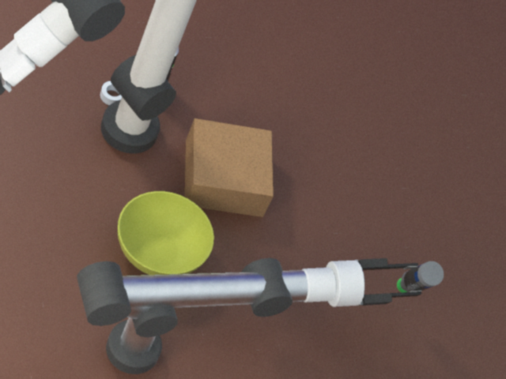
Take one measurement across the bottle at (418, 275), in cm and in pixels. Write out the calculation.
Physical size ~ 4.5 cm
Edge pixels: (415, 267), (424, 289)
Size in pixels = sqrt((424 - 415)**2 + (289 - 267)**2) = 24 px
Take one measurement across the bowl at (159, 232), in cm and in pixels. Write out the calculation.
Physical size ~ 18.1 cm
Edge pixels: (118, 232), (213, 232)
Size in pixels = 213 - 118 = 95 px
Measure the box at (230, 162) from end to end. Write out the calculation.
Physical size ~ 17.9 cm
Edge pixels: (223, 211), (236, 125)
Size in pixels = sqrt((236 - 223)**2 + (211 - 125)**2) = 87 px
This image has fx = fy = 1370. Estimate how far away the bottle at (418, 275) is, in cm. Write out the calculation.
Distance from the camera = focal length * physical size / size in pixels = 1370 * 4.5 / 24 = 256.9 cm
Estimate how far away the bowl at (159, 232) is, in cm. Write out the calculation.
Distance from the camera = focal length * physical size / size in pixels = 1370 * 18.1 / 95 = 261.0 cm
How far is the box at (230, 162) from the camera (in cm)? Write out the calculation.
Distance from the camera = focal length * physical size / size in pixels = 1370 * 17.9 / 87 = 281.9 cm
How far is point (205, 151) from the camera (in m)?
2.70
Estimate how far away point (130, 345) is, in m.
2.43
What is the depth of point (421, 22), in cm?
319.3
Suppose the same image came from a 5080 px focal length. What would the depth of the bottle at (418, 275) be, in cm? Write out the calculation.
Distance from the camera = focal length * physical size / size in pixels = 5080 * 4.5 / 24 = 952.5 cm
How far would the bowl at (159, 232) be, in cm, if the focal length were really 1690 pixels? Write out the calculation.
Distance from the camera = focal length * physical size / size in pixels = 1690 * 18.1 / 95 = 322.0 cm
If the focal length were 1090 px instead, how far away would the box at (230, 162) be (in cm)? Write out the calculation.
Distance from the camera = focal length * physical size / size in pixels = 1090 * 17.9 / 87 = 224.3 cm
